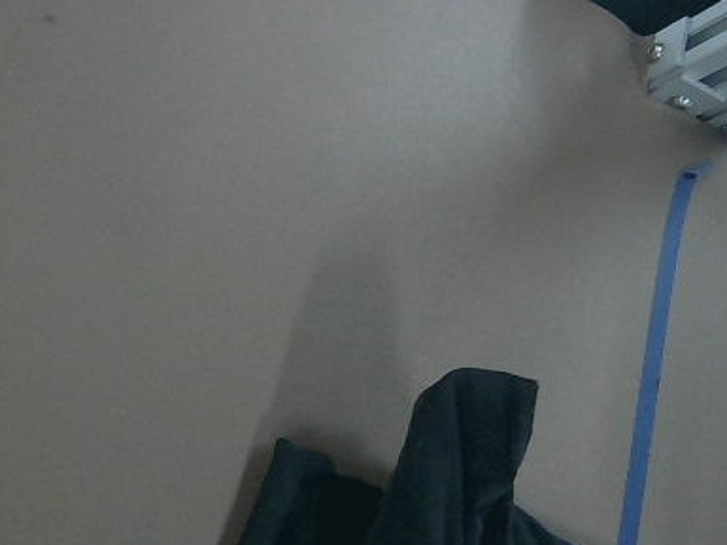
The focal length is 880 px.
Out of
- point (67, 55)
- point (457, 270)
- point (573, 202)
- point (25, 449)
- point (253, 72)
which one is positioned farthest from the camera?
point (573, 202)

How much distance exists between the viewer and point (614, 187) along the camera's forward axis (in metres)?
0.400

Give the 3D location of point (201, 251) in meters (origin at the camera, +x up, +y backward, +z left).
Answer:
(0.007, -0.312, 0.058)

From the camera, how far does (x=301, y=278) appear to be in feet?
1.071

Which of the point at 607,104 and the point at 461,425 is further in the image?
the point at 607,104

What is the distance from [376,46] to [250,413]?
6.24 inches

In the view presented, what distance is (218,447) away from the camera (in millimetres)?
301

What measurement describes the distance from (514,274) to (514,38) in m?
0.109

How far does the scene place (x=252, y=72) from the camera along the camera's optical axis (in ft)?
1.097

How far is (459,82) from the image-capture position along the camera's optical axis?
1.227 ft

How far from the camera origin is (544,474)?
1.171 ft

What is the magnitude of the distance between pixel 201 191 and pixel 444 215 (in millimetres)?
101

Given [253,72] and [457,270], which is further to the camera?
[457,270]

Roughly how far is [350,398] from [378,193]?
8.2 cm

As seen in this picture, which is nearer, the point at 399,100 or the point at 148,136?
the point at 148,136

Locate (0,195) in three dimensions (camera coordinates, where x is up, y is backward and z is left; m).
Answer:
(0.025, -0.289, 0.119)

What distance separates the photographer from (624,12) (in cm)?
43.6

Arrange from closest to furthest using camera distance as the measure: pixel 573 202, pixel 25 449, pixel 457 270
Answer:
1. pixel 25 449
2. pixel 457 270
3. pixel 573 202

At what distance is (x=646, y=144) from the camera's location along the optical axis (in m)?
0.413

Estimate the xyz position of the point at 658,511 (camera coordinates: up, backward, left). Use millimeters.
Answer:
(-102, -377, -126)

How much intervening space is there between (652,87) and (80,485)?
307 millimetres

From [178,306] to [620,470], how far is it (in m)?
0.198

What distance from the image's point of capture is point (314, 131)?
341 mm
